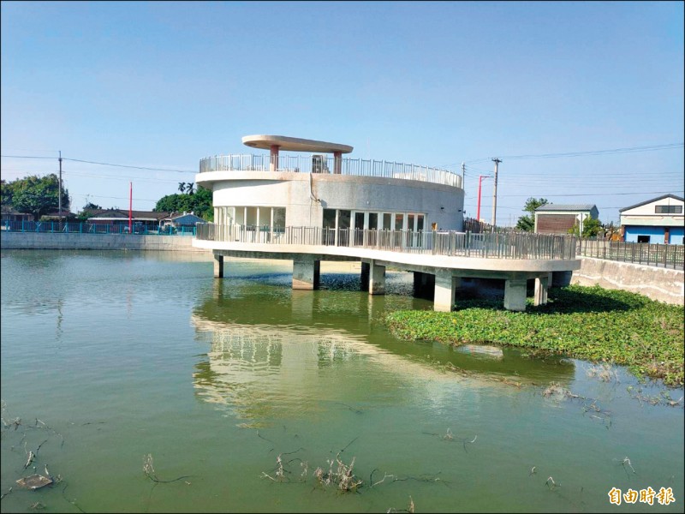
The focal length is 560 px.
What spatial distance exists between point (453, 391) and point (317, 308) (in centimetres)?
1128

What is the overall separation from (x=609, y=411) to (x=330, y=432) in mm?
5396

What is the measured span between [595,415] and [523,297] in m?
9.04

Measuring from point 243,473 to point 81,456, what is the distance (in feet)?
8.17

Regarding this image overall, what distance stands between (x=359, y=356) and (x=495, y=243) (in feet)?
21.6

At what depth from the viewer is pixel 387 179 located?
2722 cm

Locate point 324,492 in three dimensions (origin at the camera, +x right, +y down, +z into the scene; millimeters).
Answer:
(-241, 3224, 7676)

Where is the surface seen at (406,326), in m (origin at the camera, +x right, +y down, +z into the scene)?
(2.06, 2.26, 18.11)

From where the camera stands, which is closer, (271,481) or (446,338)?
(271,481)

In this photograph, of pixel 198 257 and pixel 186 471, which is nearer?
pixel 186 471

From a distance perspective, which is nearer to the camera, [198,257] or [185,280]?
[185,280]

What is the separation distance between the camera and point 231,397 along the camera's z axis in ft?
37.1

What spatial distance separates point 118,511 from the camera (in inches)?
279

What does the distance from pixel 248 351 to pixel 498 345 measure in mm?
7022

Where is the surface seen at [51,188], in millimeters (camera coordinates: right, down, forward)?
(-34773, -8245, 66938)

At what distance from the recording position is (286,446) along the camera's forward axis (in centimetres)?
899

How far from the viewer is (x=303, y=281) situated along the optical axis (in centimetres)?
2758

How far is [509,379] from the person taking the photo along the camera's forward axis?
12852mm

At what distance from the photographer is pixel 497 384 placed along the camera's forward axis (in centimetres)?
1247

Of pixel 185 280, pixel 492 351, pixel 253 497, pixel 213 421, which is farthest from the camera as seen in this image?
pixel 185 280

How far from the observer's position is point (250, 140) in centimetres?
2817

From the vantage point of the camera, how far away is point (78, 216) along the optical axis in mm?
68625

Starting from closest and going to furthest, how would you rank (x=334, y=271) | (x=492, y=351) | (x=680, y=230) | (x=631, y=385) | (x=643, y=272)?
(x=631, y=385), (x=492, y=351), (x=643, y=272), (x=334, y=271), (x=680, y=230)
